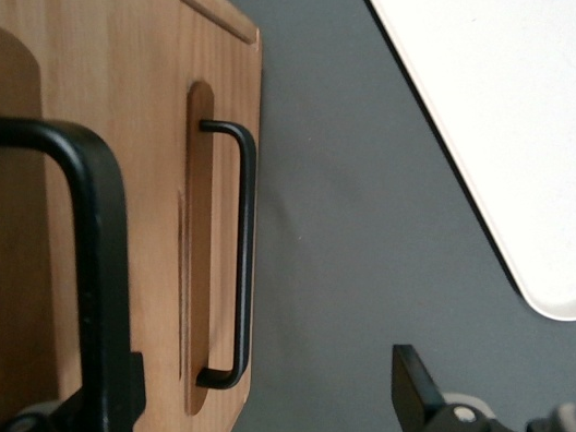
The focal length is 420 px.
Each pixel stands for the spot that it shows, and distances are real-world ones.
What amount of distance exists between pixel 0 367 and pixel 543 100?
36.3 cm

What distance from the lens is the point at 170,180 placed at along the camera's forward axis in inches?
8.55

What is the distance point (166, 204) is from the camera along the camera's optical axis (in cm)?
21.5

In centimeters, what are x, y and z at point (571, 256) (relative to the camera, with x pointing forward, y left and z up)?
(33.3, -22.6, -3.3)

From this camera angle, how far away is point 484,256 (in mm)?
348

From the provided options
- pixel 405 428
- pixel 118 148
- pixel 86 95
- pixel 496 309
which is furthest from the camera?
pixel 496 309

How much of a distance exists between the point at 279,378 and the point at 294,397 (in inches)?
0.95

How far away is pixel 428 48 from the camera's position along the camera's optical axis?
32.5cm

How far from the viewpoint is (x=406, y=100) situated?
337 millimetres

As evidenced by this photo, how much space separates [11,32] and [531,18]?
33.5cm

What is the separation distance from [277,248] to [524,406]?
0.843ft

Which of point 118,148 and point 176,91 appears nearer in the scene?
point 118,148

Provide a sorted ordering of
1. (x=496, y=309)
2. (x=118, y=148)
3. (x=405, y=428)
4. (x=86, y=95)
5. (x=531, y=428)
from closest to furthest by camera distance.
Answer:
(x=531, y=428)
(x=405, y=428)
(x=86, y=95)
(x=118, y=148)
(x=496, y=309)

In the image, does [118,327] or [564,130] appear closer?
[118,327]

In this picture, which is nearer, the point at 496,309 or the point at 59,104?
the point at 59,104

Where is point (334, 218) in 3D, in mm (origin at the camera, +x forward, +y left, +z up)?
(371, -41, -2)

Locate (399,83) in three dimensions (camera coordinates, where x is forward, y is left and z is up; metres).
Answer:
(0.336, -0.090, 0.107)

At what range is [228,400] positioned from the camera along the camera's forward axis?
35.0cm

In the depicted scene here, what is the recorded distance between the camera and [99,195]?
10.1 cm

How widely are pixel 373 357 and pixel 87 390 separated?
0.322 metres

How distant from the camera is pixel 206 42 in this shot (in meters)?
0.245

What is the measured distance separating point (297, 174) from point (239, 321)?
6.14 inches

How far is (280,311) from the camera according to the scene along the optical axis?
400 mm
